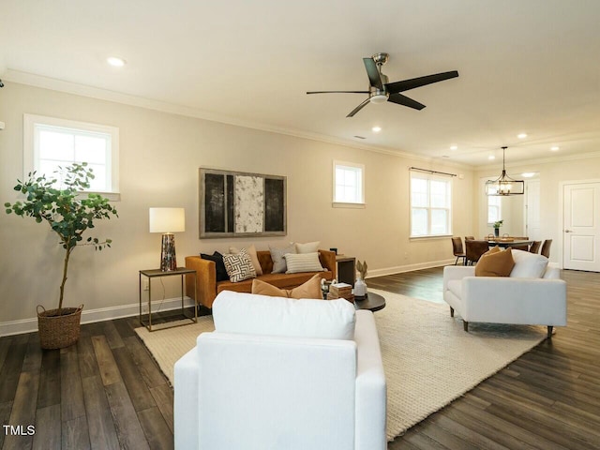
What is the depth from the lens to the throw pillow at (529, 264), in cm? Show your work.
Opposite edges: (514, 262), (548, 262)
Actual size parallel to the image plane ≈ 36.3 cm
Size in the image = 548 − 514 = 34 px
Focal length ≈ 320 px
Distance from the camera = focal length × actual size ÷ size in the image = 320 × 36.3 ÷ 34 = 341.6 cm
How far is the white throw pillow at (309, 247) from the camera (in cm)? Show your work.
Opposite edges: (295, 247), (319, 245)
Actual size parallel to the image plane ≈ 37.3 cm
Size in the image = √((319 − 295)² + (247 − 245)²) = 24 px
Distance from the camera = focal length × actual size ÷ size in the image = 320 × 37.3 ÷ 24 = 497.3 cm
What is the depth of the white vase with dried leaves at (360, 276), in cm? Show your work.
Opposite edges: (360, 260), (360, 298)
Actual size parallel to the image plane ≈ 39.6 cm
Size in the image = 298 − 260 = 38 px
Distance from the camera = focal length × actual size ÷ size in the image = 320 × 39.6 ÷ 38 = 333.5 cm
